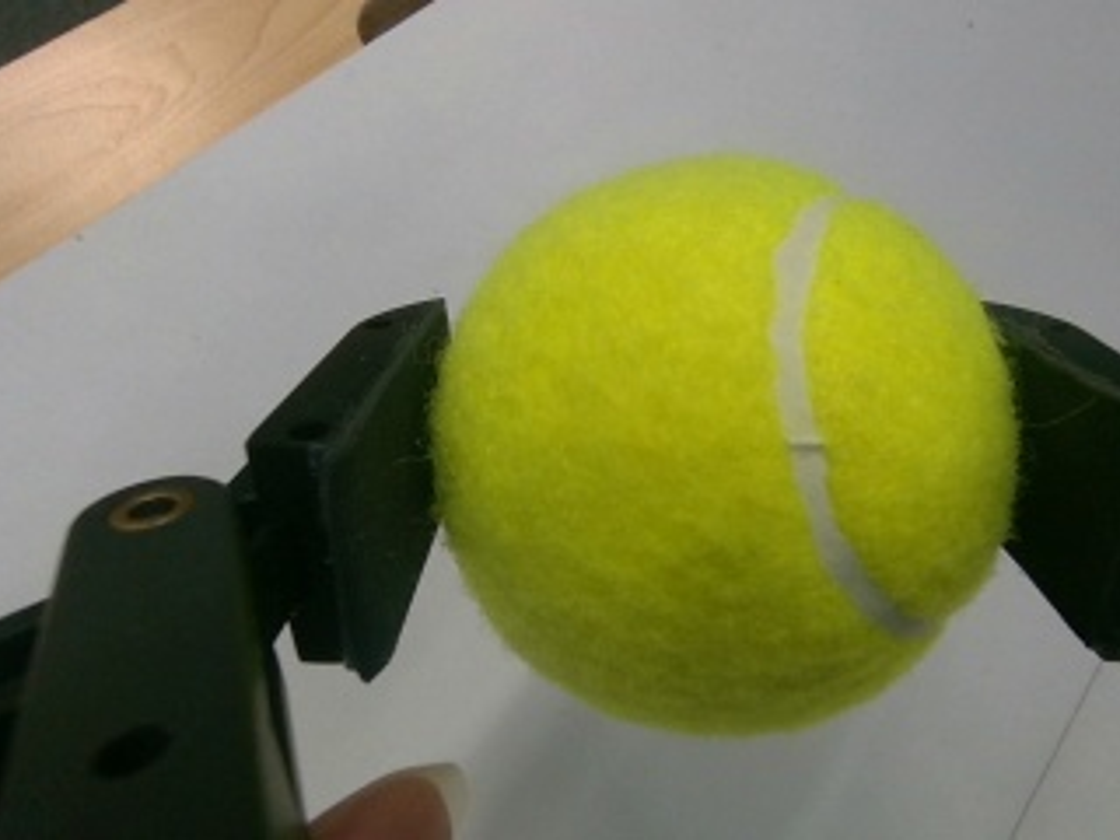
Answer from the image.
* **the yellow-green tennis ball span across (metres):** 0.068
